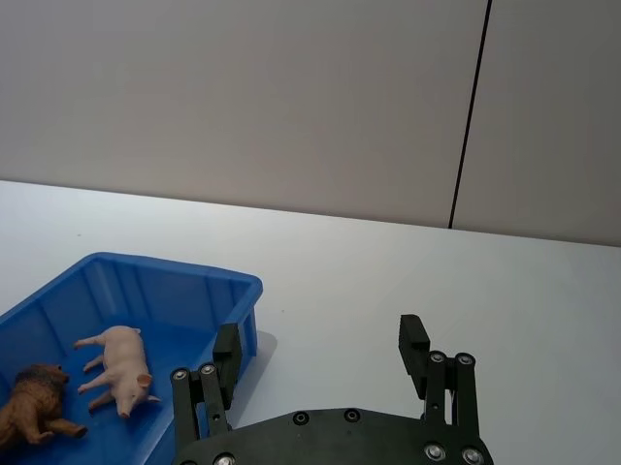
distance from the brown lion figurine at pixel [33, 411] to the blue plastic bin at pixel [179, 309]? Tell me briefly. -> Estimated: 5.2 in.
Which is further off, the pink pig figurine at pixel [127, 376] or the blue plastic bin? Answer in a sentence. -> It would be the blue plastic bin.
